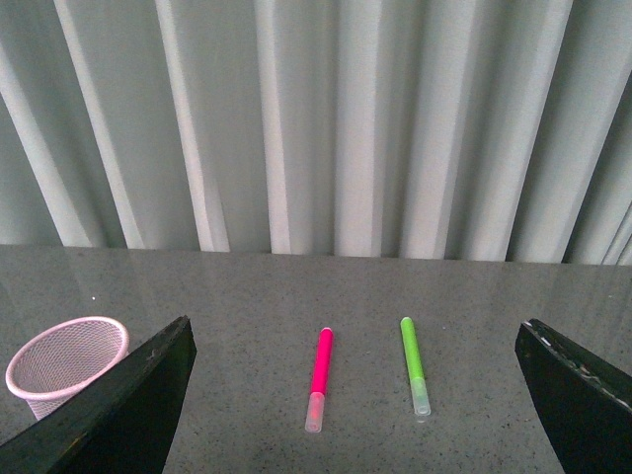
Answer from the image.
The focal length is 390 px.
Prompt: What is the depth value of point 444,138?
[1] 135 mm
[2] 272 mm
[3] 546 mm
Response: 3

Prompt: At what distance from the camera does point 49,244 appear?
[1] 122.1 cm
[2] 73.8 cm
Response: 2

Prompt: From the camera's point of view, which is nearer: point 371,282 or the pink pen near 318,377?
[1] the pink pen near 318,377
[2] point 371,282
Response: 1

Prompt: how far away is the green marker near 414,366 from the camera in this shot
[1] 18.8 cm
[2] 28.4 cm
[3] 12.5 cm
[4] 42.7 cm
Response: 4

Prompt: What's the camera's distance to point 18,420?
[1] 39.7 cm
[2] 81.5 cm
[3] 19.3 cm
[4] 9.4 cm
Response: 1

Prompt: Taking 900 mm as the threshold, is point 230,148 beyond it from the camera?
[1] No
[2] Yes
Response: 1

